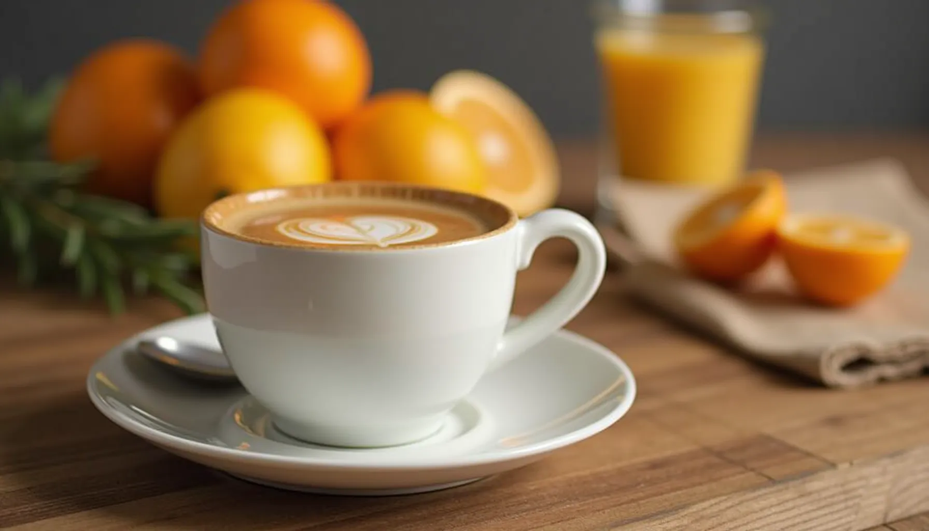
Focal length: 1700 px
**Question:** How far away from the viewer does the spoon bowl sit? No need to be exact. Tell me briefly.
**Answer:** Looks like 50 cm.

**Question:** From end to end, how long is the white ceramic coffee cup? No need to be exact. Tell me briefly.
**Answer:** Around 10 cm, longest side.

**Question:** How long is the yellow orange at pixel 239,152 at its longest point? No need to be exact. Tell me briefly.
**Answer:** 7 cm.

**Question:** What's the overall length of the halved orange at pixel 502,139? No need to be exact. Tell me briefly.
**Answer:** Maybe 8 cm.

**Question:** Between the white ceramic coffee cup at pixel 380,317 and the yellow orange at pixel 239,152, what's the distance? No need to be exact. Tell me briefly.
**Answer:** About 21 cm, straight-line.

